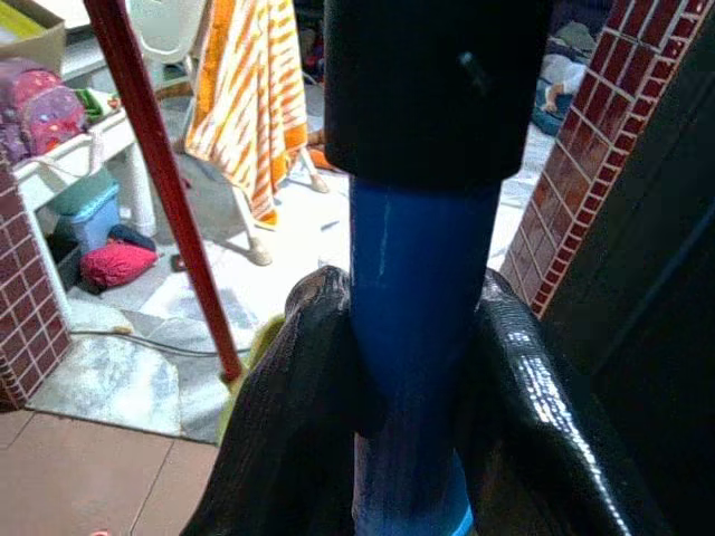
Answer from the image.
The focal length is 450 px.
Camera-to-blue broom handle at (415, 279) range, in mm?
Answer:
about 60 mm
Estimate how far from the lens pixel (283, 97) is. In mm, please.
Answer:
about 1330 mm
